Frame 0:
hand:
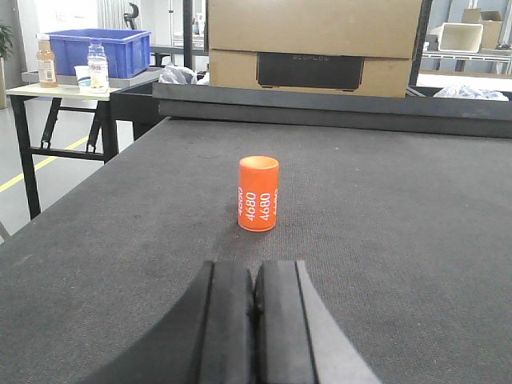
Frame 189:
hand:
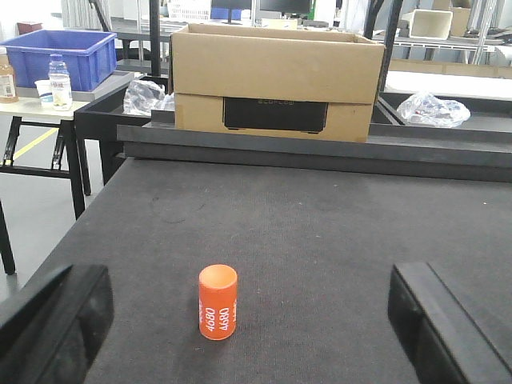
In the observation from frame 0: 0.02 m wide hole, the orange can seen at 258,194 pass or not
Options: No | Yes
No
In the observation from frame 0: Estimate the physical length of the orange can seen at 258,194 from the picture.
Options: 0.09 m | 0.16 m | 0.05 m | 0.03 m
0.09 m
